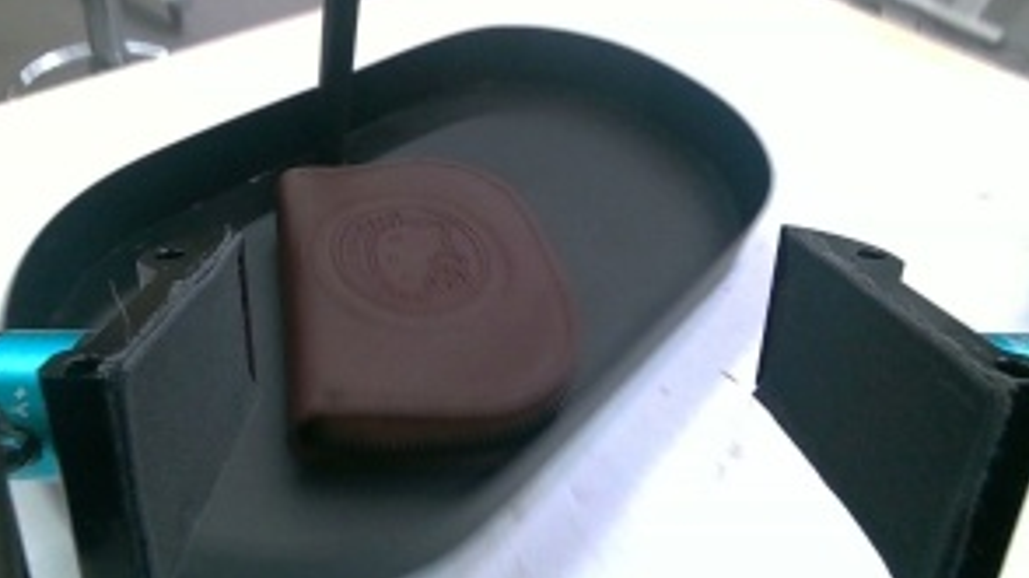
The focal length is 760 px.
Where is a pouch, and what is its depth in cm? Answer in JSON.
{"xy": [425, 303], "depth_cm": 21.7}
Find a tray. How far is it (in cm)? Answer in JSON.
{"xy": [729, 145], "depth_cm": 32.4}
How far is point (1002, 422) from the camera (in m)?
0.07
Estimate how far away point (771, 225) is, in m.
0.32
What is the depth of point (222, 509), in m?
0.19
